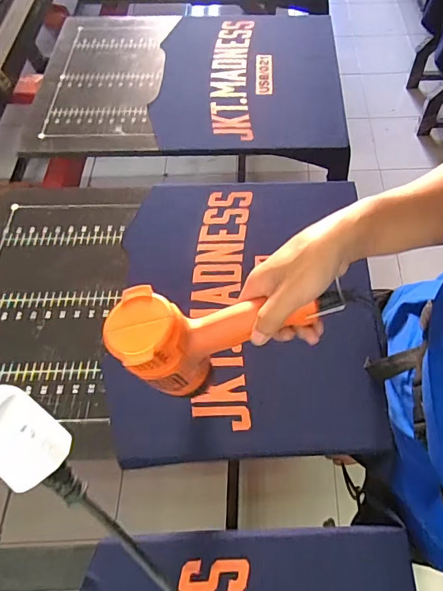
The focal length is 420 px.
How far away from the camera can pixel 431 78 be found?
1.850 metres

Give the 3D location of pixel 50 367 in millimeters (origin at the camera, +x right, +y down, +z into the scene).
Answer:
(-221, 87, 632)

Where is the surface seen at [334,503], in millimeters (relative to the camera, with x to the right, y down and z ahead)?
(337, 587, 1330)

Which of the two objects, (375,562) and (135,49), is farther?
(135,49)

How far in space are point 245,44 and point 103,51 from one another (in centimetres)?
30.9

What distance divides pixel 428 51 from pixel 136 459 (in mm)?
1978

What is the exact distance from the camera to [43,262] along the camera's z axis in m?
0.684

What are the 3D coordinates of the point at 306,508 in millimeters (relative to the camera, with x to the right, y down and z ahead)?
(254, 594, 1333)

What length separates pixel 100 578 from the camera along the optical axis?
0.549 meters

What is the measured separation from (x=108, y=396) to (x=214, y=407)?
13.8 cm

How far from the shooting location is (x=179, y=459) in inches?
22.63

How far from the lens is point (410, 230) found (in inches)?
15.20

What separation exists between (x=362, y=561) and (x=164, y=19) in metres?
1.053

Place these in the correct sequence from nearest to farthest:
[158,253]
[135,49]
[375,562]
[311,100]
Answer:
[375,562] < [158,253] < [311,100] < [135,49]

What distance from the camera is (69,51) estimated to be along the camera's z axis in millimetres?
888

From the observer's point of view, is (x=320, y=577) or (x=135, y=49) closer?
(x=320, y=577)

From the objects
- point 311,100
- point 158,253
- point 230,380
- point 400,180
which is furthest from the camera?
point 400,180

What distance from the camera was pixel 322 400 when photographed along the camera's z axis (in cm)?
57.8

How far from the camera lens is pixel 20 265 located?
2.230 feet

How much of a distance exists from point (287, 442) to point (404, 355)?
18.5cm

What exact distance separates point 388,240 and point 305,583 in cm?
37.9

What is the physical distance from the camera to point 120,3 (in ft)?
3.240

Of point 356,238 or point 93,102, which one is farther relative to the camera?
point 93,102
